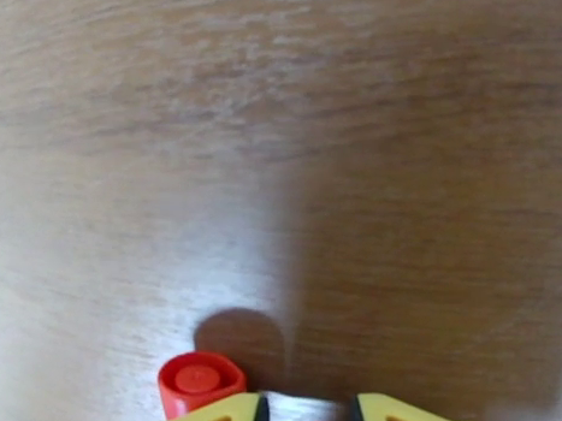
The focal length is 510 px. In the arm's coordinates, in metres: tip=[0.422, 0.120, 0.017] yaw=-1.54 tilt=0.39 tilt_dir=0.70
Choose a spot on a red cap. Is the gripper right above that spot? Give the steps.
Red cap: pixel (194, 379)
Spot straight below the gripper: (333, 401)
Offset right in the picture: about -0.026 m
Offset up in the picture: about 0.005 m
Picture right, in the arm's axes = (cos(yaw), sin(yaw)) = (cos(-1.54), sin(-1.54)) = (0.031, -1.000)
Picture up, in the arm's axes = (-sin(yaw), cos(yaw)) = (1.000, 0.031)
Move = offset right * picture right + offset up * picture up = -0.026 * (0.031, -1.000) + 0.005 * (1.000, 0.031) = (0.004, 0.026) m
New position = tip + move = (0.422, 0.120) + (0.004, 0.026) = (0.426, 0.146) m
Distance to move = sqrt(0.004^2 + 0.026^2) = 0.026 m
Lined up (within 0.02 m)? 0.026 >= 0.02, so no
